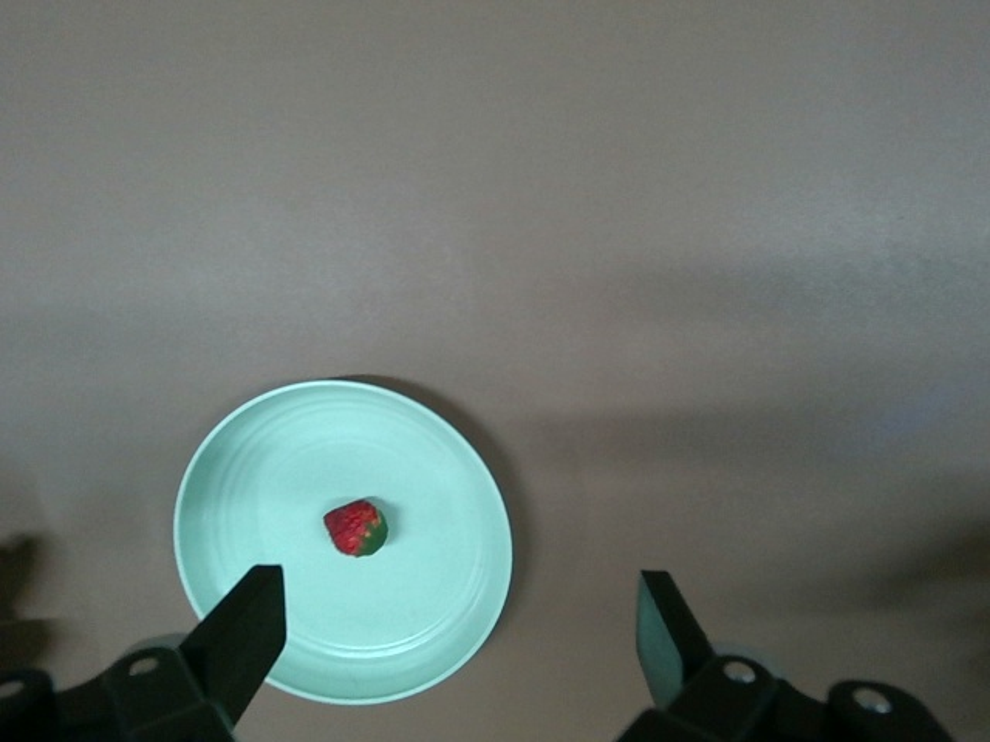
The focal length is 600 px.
Is the separation between the plate @ x=248, y=462 and the tool tip below 0.31 m?
a) Yes
b) No
a
